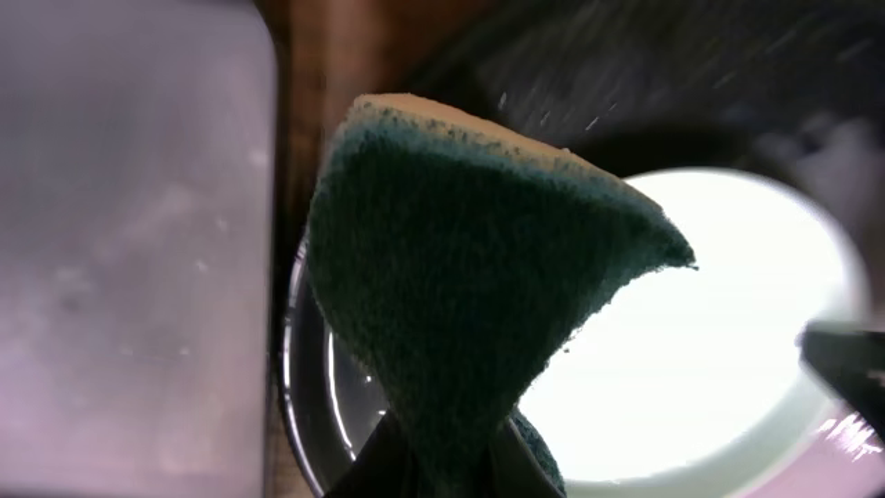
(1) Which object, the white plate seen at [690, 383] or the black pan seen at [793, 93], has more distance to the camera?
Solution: The white plate
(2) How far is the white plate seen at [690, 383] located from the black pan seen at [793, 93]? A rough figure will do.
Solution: Around 0.14 m
